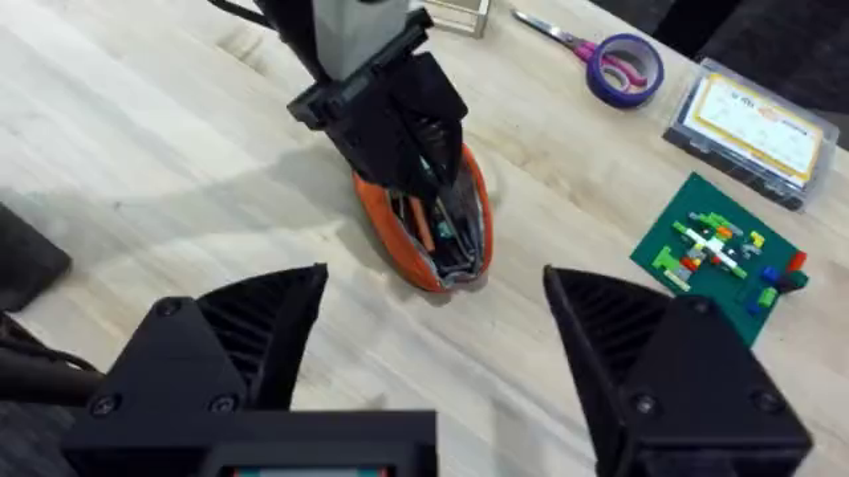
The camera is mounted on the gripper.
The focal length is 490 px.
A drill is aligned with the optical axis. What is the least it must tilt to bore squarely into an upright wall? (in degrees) 68 degrees
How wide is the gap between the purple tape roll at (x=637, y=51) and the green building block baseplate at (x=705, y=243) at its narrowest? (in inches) 4.3 inches
